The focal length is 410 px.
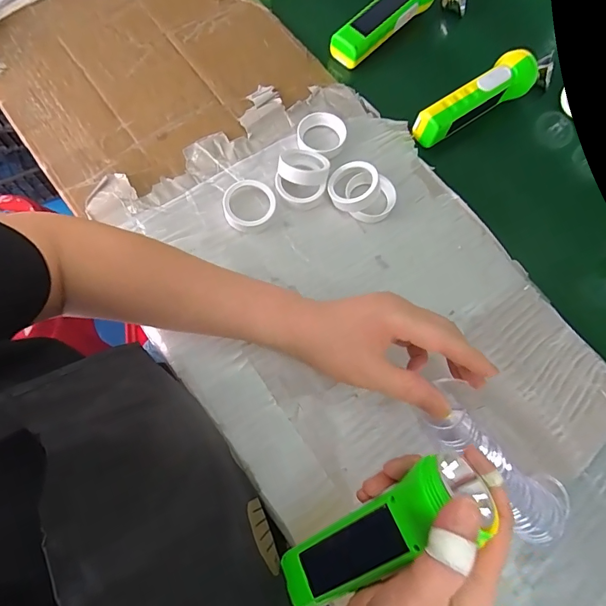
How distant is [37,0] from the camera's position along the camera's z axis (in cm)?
45.5

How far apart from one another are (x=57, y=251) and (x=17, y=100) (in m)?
0.255

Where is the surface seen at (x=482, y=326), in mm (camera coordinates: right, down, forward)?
(170, 22, 385)

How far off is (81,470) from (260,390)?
20.1 cm

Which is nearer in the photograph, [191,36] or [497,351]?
[497,351]

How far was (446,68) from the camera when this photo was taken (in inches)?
21.32

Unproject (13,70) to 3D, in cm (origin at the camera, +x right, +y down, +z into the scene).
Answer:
(-30.8, -24.7, 43.2)

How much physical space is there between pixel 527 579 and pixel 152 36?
2.136ft

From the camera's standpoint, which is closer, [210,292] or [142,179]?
[210,292]

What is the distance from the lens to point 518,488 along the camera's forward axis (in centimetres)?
33.3

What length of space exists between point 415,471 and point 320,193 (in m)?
0.272

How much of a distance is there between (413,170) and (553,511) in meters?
0.337

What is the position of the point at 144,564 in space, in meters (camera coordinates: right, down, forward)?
(-0.069, 0.113, 0.175)

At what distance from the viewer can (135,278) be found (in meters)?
0.300

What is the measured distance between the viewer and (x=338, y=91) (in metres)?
0.456

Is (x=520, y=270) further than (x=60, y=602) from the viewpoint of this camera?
Yes

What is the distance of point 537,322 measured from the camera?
38.7 centimetres

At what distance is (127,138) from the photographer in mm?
430

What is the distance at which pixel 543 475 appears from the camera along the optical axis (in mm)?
348

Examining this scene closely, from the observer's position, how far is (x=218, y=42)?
475 millimetres

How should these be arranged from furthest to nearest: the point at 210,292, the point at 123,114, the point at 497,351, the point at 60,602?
1. the point at 123,114
2. the point at 497,351
3. the point at 210,292
4. the point at 60,602

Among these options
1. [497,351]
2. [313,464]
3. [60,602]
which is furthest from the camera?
[497,351]

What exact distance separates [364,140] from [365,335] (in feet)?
0.844
